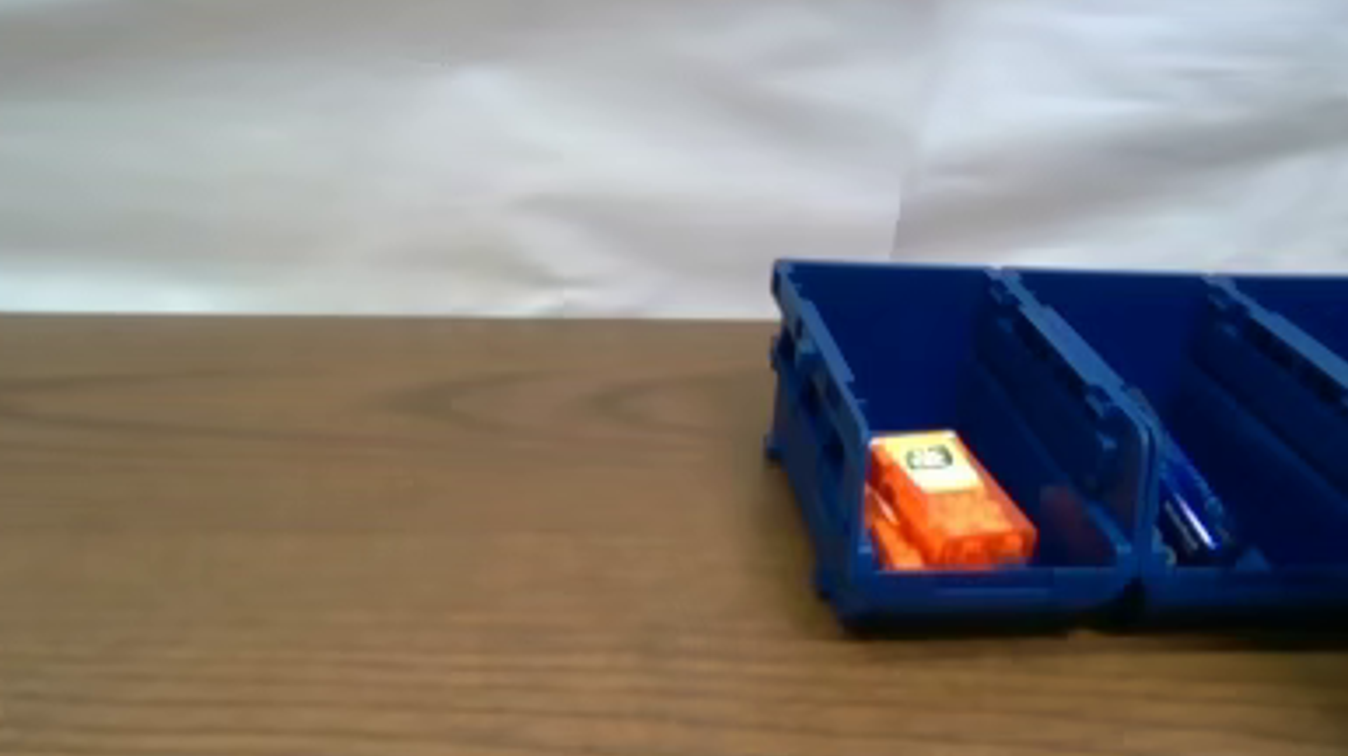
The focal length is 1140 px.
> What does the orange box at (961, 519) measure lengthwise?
6.2cm.
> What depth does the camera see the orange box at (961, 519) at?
38.7cm.
